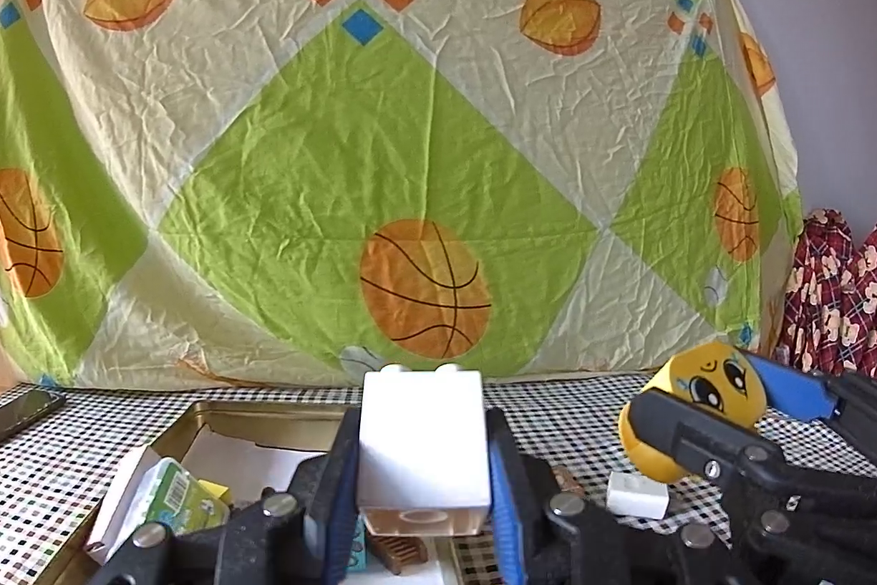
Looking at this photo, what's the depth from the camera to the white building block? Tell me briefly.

102 millimetres from the camera.

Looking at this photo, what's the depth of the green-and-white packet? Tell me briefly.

187 millimetres from the camera.

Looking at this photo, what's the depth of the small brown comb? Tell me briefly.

223 millimetres from the camera.

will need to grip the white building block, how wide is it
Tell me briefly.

Probably around 30 millimetres.

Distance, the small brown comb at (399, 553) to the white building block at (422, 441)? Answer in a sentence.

They're about 162 millimetres apart.

